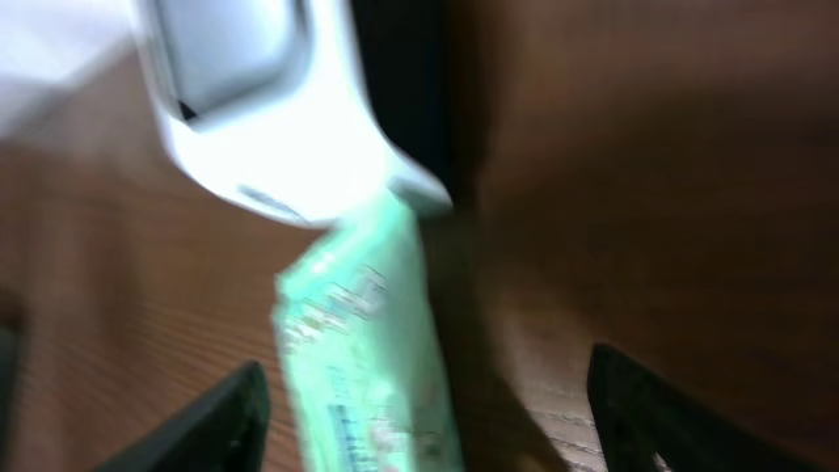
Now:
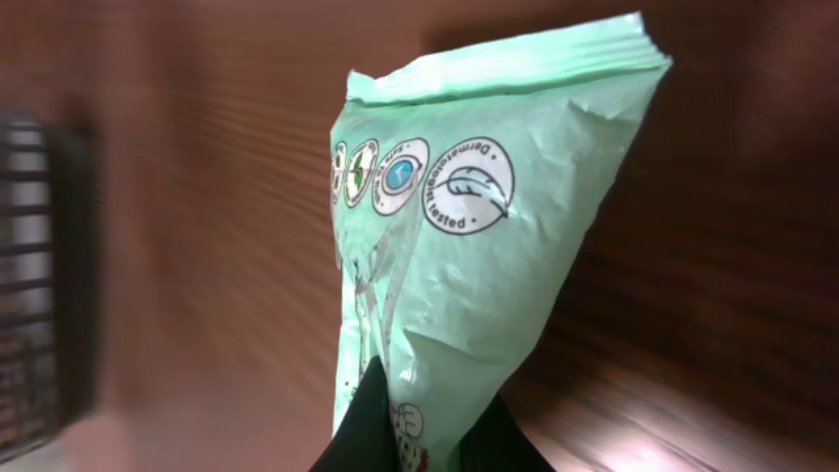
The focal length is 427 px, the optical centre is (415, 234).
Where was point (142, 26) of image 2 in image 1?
[81, 235]
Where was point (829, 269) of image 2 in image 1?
[487, 426]
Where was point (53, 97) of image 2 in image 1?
out of view
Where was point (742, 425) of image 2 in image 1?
out of view
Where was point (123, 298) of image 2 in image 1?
out of view
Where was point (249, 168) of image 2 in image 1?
[166, 361]
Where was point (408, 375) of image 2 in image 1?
moved
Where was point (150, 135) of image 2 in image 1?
[77, 328]
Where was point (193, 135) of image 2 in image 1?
[119, 331]
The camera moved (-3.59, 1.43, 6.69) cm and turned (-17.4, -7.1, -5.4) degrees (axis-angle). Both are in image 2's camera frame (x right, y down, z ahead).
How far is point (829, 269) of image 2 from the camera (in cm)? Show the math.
In image 1: (487, 426)
Lens distortion: small
Corrected for the turn = (487, 426) rotated by (17.4, 7.1, 5.4) degrees = (523, 296)
Shift in x = 523 - 829 = -306 px
Pixels from centre = 523 - 415 = 108 px
Depth = (focal length * move right - pixels from centre * move ahead) / shift = (427 * (-3.59) - 108 * 6.69) / (-306) = (-1532.93 - 722.52) / (-306) = -2255.45 / (-306) = 7.4 cm
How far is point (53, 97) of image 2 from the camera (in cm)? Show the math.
In image 1: out of view, so can't triangulate
Depth: about 55.9 cm
